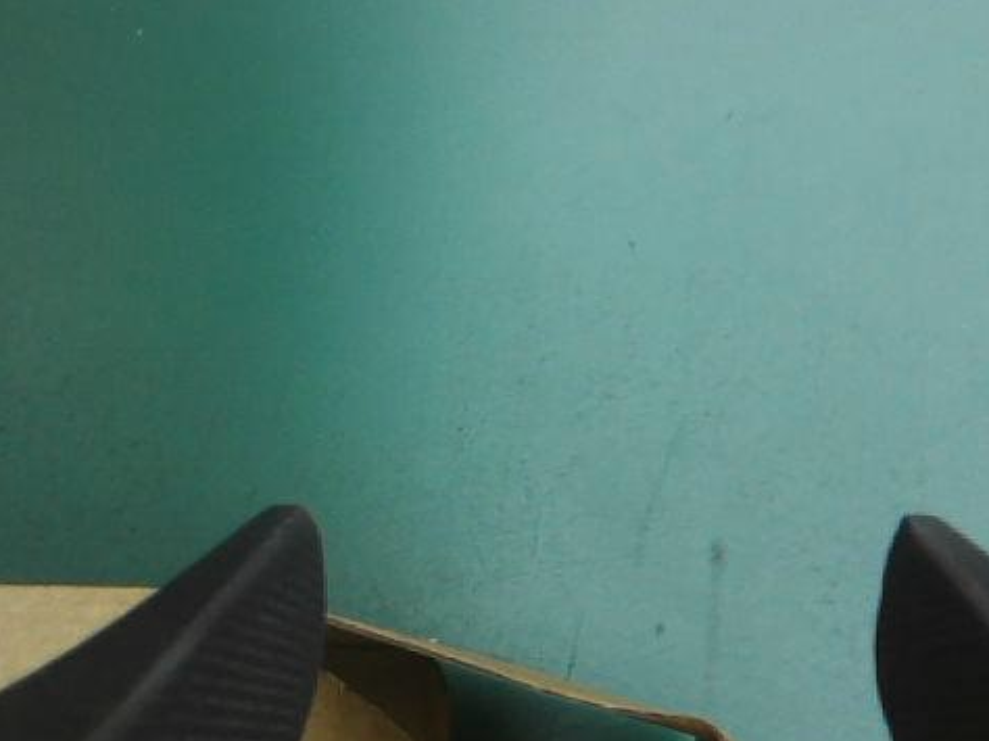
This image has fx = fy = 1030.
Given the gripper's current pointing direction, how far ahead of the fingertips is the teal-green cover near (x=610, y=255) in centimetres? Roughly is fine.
~35 centimetres
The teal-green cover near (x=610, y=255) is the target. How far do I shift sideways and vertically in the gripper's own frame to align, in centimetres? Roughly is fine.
right by 1 centimetre and down by 7 centimetres
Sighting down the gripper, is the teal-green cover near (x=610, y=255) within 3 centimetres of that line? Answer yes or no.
no
